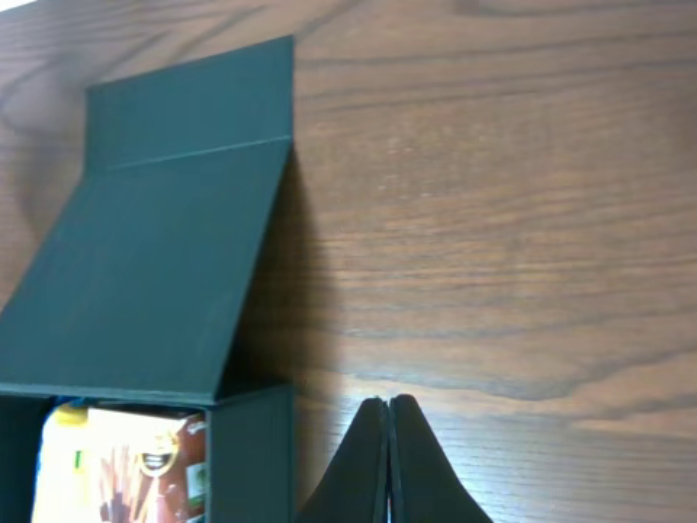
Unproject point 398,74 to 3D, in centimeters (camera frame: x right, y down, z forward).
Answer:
(3.3, -12.2, 30.5)

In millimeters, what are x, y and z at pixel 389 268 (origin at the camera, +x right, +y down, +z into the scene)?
(27, 4, 296)

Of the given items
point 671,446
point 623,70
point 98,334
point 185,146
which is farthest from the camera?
point 185,146

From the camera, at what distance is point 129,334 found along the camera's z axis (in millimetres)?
288

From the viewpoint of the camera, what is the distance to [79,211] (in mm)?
381

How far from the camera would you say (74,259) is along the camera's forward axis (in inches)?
13.72

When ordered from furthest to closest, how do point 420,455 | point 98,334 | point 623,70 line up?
1. point 98,334
2. point 623,70
3. point 420,455

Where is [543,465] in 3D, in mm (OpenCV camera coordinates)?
(107, 112, 250)

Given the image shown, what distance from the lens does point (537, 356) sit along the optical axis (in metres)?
0.256

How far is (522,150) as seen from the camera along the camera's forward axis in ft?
0.882

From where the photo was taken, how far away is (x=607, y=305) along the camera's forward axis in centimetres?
24.4

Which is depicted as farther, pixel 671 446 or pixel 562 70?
pixel 562 70

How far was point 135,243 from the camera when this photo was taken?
333 mm

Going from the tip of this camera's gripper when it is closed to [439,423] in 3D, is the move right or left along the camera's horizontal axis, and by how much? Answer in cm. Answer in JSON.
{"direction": "right", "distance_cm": 4.7}

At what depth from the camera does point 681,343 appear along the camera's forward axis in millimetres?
228

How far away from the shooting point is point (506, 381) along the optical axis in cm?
26.2

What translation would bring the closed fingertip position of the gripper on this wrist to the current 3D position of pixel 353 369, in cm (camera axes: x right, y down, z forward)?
(-0.3, 3.4, 20.5)

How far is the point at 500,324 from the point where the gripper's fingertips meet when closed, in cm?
18.9

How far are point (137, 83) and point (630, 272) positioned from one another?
390 mm

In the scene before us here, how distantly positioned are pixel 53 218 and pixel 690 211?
1.552ft

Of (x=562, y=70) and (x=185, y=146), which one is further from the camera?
(x=185, y=146)

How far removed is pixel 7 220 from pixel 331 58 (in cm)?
33.7

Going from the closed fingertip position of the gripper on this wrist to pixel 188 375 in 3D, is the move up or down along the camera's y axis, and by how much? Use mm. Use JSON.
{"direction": "down", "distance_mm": 26}

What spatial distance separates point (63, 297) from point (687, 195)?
38.7 centimetres

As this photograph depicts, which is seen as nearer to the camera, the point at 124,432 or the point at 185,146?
the point at 124,432

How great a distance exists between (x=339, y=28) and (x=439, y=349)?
0.227 meters

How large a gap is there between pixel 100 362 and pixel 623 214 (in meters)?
0.308
